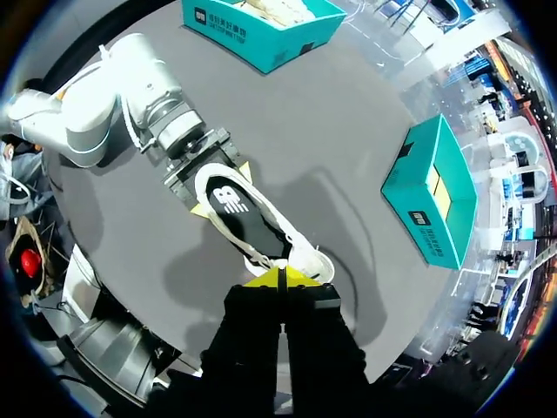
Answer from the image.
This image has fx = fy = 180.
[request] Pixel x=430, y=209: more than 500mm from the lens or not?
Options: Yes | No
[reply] No
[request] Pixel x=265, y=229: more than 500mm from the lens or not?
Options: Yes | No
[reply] No
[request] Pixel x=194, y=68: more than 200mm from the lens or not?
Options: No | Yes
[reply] Yes
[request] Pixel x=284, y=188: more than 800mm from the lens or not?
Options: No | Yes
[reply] No
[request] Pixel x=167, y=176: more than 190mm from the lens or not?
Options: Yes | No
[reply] Yes
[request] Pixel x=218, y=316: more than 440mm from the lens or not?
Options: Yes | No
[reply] No
